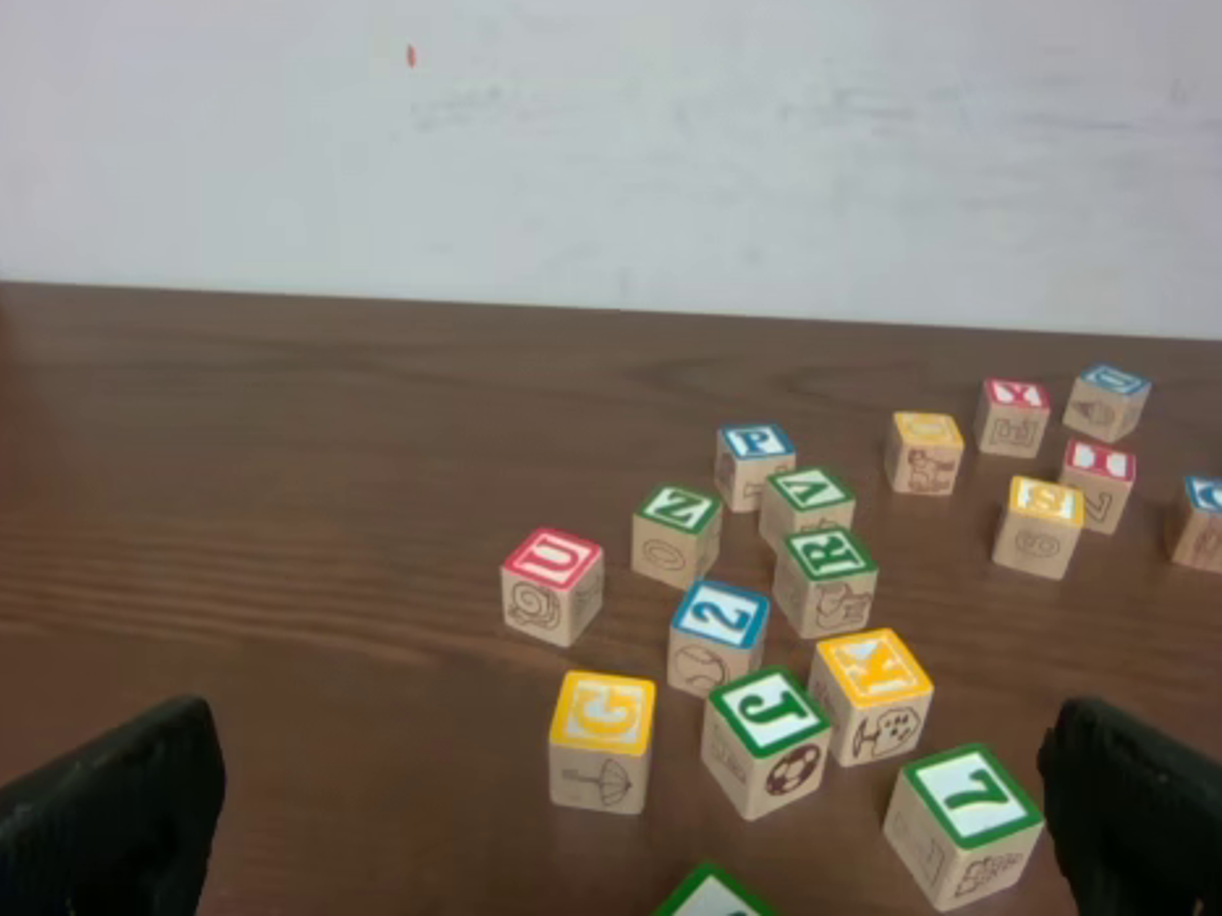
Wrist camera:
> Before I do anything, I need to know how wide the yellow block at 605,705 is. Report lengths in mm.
29 millimeters.
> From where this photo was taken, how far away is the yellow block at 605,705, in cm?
26.8 centimeters.
